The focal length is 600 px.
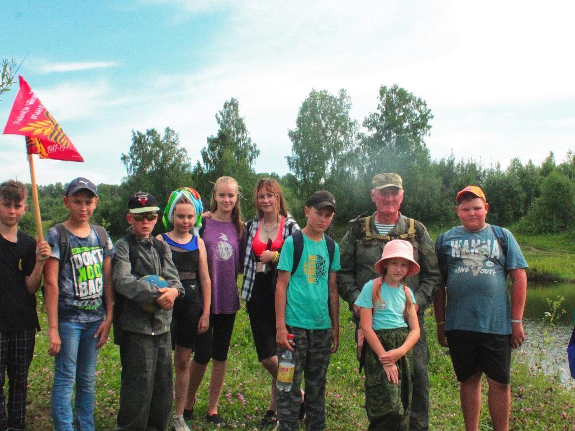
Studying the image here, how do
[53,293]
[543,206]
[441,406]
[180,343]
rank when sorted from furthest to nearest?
[543,206] > [441,406] > [180,343] > [53,293]

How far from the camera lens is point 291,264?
16.0ft

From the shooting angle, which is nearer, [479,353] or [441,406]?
[479,353]

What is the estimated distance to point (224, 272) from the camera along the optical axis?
547 cm

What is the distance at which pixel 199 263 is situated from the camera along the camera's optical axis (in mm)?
5210

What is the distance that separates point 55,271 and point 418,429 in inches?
125

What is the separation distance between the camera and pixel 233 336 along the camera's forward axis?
9943 mm

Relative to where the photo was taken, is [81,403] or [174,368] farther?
[174,368]

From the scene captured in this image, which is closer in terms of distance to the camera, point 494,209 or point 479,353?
point 479,353

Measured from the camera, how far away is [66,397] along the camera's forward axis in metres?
4.58

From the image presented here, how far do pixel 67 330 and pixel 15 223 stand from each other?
93cm

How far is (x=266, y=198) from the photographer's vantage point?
5.44 metres

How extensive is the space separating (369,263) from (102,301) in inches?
85.5

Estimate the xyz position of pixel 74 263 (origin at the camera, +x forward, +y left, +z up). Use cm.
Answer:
(470, 161, -37)

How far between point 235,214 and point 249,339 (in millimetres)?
4667

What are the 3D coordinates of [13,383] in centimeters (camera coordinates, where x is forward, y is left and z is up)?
(479, 211, -131)

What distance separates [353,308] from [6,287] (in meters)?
2.64

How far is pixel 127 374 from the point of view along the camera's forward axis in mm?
4818

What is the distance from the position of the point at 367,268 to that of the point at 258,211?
120 cm

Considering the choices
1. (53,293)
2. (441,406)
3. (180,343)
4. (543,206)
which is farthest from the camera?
(543,206)

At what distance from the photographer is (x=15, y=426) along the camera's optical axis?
15.6 feet

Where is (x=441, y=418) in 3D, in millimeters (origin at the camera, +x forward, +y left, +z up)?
(6195, -1651, -2186)

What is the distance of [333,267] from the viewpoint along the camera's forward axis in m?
5.02
